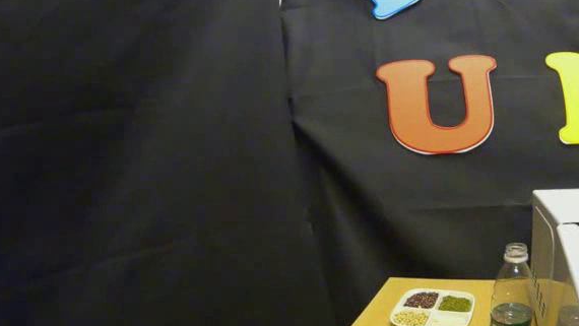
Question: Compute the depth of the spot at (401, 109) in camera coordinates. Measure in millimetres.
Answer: About 764 millimetres.

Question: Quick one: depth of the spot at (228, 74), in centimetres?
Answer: The camera is 77.5 centimetres from the spot at (228, 74).

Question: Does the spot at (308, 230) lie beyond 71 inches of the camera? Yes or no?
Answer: No.

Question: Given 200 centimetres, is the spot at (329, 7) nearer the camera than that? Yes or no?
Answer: Yes.

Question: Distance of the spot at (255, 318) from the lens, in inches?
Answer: 28.3 inches.

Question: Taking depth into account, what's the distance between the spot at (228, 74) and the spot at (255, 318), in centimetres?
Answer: My estimate is 67.5 centimetres.

